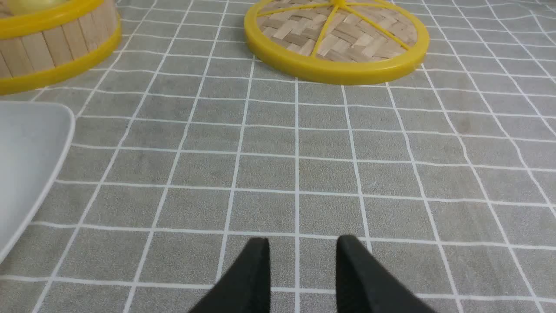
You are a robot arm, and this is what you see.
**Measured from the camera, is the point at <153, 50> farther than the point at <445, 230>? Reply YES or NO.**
YES

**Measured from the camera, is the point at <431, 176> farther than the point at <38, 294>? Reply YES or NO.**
YES

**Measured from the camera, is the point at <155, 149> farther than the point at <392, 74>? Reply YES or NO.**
NO

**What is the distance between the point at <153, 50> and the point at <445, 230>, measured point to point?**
About 0.316 meters apart.

